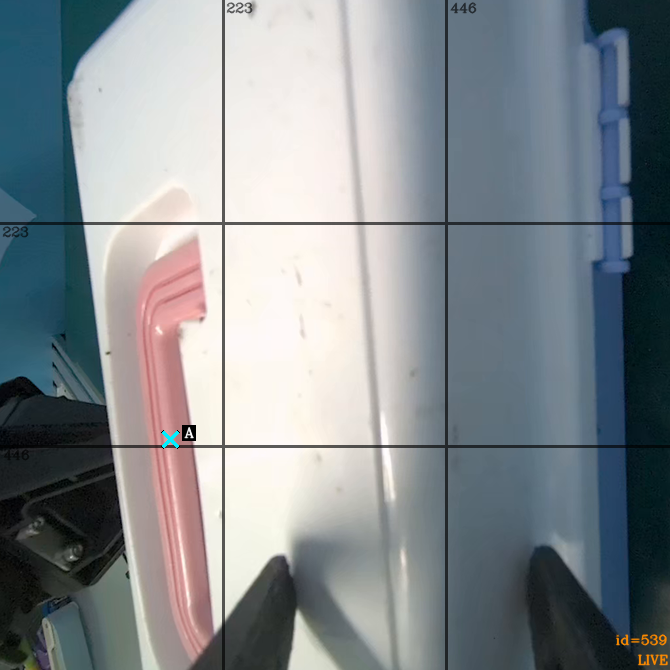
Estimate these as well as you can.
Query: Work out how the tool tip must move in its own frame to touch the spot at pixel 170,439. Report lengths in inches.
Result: left 2.6 inches, up 0.1 inches, forward 1.6 inches
